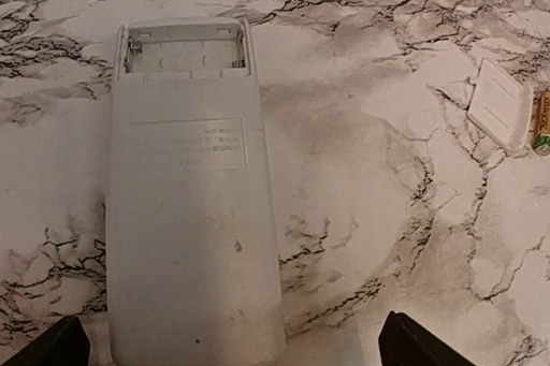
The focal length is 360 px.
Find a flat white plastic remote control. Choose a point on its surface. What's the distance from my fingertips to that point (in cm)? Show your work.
Where the fingertips would meet: at (234, 341), depth ~ 9.3 cm
Flat white plastic remote control: at (191, 232), depth ~ 10.4 cm
Ahead = object depth - fingertip depth = 10.4 - 9.3 = 1.1 cm
Right of the fingertips ~ -1.2 cm
Down from the fingertips ~ -3.0 cm
Total distance = sqrt(ahead**2 + right**2 + down**2) = sqrt(1.1**2 + (-1.2)**2 + (-3.0)**2) = 3.4 cm
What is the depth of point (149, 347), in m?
0.09
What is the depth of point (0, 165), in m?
0.13
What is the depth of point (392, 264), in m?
0.12
